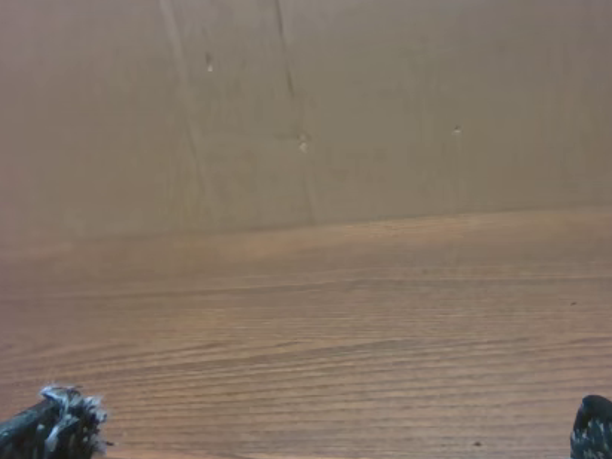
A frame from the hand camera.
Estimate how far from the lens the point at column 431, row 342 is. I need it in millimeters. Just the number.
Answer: 390
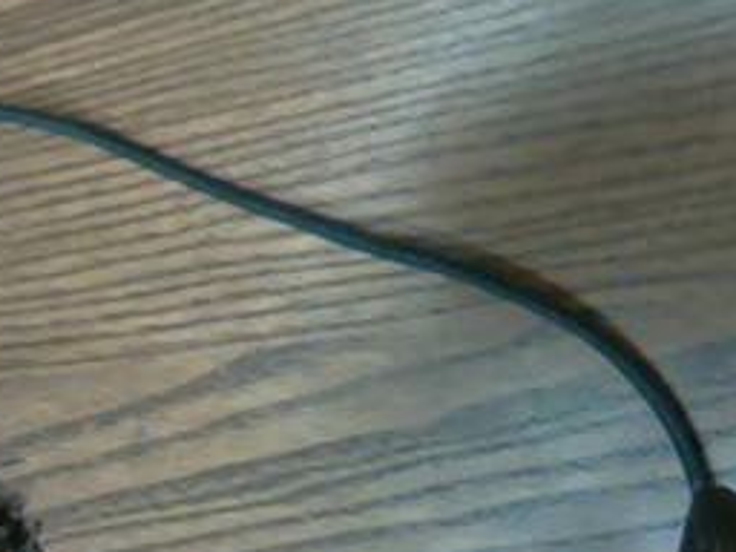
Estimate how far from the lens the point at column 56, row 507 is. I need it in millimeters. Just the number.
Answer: 257
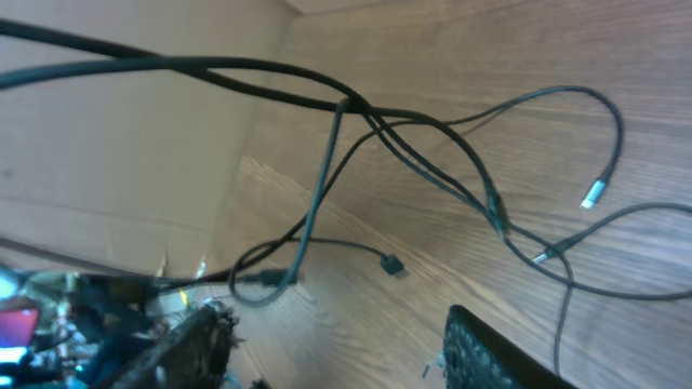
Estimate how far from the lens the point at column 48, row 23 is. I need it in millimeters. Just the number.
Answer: 647
